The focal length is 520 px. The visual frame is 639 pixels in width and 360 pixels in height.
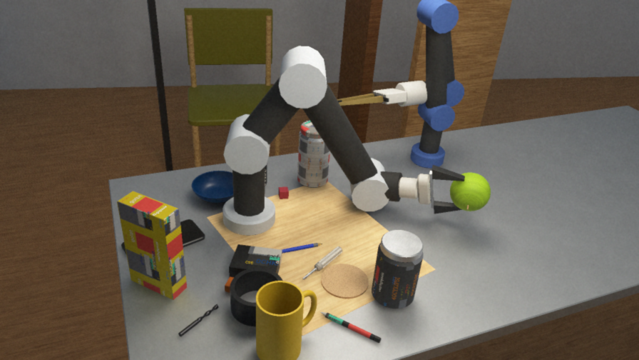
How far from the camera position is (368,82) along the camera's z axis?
2212 mm

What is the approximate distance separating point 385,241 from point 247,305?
0.254 m

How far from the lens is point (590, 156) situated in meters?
1.462

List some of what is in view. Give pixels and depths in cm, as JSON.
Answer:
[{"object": "mug", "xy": [281, 328], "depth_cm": 76.1}, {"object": "jar", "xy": [312, 158], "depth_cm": 118.7}]

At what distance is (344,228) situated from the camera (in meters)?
1.114

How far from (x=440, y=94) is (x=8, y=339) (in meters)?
1.689

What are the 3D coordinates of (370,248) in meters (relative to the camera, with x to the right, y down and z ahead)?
(0.104, 0.141, 1.061)

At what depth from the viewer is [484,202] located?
106.4cm

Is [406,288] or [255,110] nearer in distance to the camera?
[406,288]

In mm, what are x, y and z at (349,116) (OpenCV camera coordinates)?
(138, -291, 2369)

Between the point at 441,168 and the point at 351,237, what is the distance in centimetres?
23.2

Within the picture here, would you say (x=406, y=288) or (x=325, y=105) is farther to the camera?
(x=325, y=105)

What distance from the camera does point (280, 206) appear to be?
3.823 feet

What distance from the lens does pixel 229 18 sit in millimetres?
2510

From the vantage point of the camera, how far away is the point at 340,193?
122.3 cm

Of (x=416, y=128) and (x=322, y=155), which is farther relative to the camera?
(x=416, y=128)

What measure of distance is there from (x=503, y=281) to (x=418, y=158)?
1.415ft

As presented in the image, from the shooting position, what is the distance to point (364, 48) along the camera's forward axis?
2.131 m
